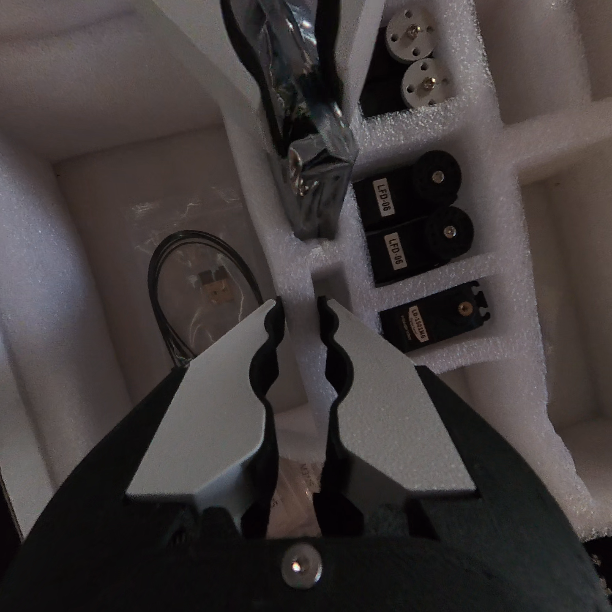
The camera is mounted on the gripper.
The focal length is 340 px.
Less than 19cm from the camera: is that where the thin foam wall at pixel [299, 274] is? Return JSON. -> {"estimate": true}
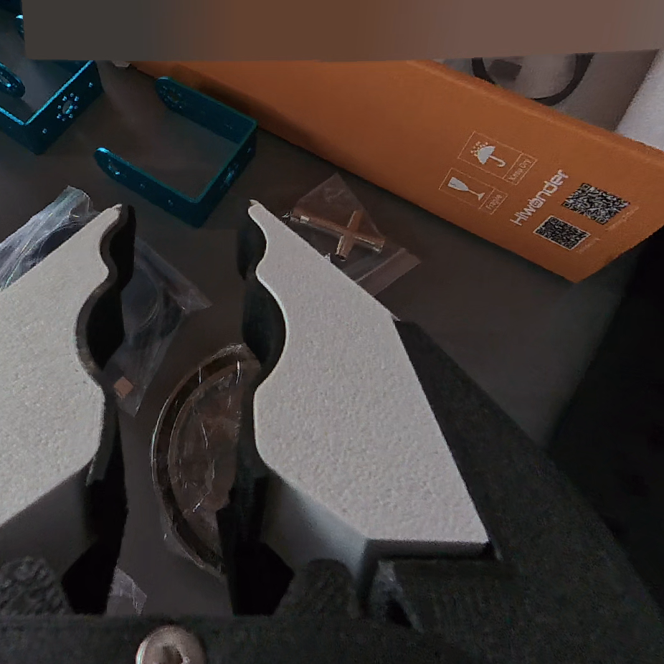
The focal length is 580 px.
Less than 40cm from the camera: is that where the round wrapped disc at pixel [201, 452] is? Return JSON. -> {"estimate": true}
